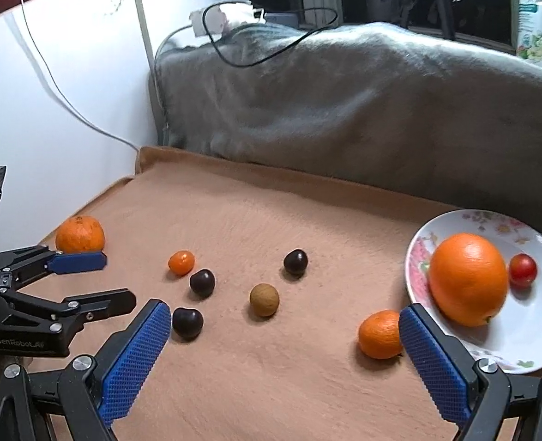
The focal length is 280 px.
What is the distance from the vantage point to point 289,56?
0.288 meters

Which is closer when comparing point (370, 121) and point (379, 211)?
point (370, 121)

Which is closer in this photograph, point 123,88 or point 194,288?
point 194,288

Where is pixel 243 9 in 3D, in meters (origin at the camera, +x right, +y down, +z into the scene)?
(-0.043, -0.305, 0.327)

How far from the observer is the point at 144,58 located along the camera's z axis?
42.4 cm

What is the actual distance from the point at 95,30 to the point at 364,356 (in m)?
0.567

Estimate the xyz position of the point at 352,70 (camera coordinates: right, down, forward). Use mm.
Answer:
(82, -154, 255)

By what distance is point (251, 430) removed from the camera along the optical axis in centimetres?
15.3

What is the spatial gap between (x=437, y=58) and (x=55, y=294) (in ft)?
1.639

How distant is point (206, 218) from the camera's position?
0.352 meters

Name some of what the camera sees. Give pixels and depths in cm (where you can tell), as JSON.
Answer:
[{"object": "brown round fruit", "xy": [263, 300], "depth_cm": 22.4}, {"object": "tiny orange fruit", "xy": [182, 263], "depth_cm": 27.8}, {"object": "mandarin", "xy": [379, 333], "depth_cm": 17.3}, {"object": "white wall", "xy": [27, 94]}, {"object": "small red fruit", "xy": [523, 270], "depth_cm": 17.6}, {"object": "grey rolled blanket", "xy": [373, 94], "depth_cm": 25.0}]

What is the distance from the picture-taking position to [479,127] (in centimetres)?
20.7

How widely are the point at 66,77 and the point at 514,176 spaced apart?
1.996 ft

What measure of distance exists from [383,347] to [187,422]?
0.150 metres

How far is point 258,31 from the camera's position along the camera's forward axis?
0.291 meters

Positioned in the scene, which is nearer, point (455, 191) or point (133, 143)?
point (455, 191)

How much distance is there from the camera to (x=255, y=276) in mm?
268

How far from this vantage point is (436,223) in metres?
0.241
